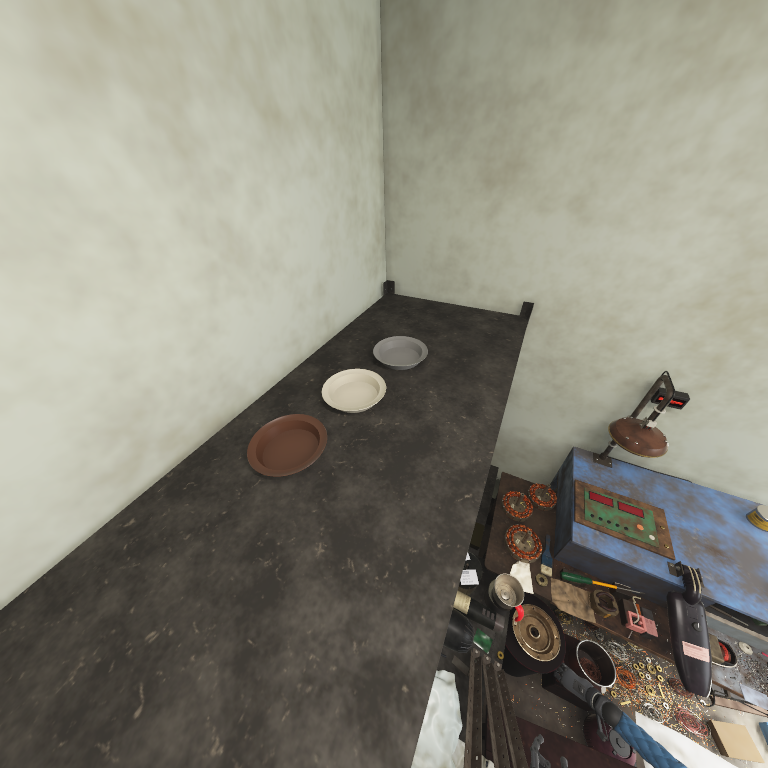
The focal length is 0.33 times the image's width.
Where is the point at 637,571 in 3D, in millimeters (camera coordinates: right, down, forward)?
(988, 730, 1127)

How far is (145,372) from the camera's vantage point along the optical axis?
606 mm

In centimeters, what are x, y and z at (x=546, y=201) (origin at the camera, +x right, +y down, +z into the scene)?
(57.1, -64.1, 101.6)

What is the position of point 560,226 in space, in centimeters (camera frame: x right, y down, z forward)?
(63.3, -56.5, 103.8)

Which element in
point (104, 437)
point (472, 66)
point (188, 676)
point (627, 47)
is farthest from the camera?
point (472, 66)

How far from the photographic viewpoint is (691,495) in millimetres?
1310

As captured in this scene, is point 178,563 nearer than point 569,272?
Yes

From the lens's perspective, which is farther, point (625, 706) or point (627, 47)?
point (625, 706)

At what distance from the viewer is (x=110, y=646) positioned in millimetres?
448

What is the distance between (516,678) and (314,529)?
1.620 m

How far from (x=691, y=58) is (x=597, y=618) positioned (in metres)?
1.810

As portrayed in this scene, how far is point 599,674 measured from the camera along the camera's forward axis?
129.0cm

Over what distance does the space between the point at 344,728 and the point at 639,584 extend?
138.3cm

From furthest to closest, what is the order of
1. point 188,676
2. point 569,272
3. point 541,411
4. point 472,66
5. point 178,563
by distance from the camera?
1. point 541,411
2. point 569,272
3. point 472,66
4. point 178,563
5. point 188,676

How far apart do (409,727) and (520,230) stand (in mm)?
1349

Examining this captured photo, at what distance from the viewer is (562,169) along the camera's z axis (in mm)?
951

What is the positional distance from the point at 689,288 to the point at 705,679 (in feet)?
4.213

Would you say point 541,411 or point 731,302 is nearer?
point 731,302

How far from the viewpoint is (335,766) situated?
35.6 cm

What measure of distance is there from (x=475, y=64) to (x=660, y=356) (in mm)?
1215

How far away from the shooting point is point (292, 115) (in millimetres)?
751

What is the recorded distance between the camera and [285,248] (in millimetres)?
848

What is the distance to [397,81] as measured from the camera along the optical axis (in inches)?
39.76
